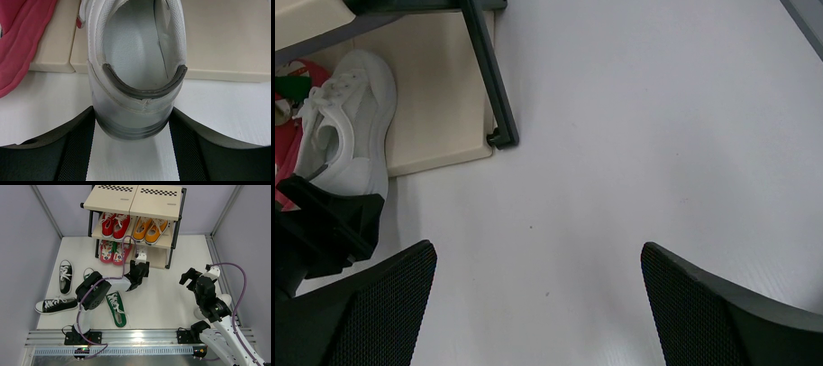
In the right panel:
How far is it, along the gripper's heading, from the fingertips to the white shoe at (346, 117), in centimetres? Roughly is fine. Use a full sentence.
The white shoe at (346, 117) lies ahead of the gripper tips, along the gripper axis, by 23 cm.
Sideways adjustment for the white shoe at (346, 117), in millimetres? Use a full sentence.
The side offset from the fingertips to the white shoe at (346, 117) works out to 209 mm left.
